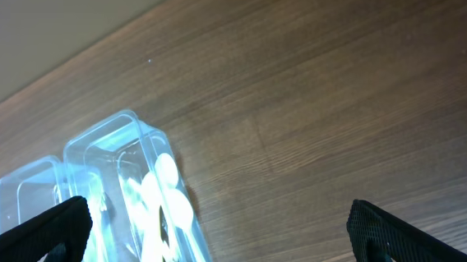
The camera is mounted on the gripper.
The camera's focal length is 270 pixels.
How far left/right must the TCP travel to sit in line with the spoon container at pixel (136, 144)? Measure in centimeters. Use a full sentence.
I need to move sideways to line up with the spoon container at pixel (136, 144), and the move is 14.6 centimeters to the left.
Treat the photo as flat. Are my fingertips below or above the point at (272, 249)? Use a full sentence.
The fingertips appear above the point at (272, 249) in the photo.
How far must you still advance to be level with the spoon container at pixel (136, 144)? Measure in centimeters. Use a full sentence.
Along the tool axis, the spoon container at pixel (136, 144) sits beyond the tool tip by 32.5 centimeters.
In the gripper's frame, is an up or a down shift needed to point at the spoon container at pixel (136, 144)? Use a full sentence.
In the tool frame, the vertical direction toward the spoon container at pixel (136, 144) is down.
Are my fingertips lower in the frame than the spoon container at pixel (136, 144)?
Yes.
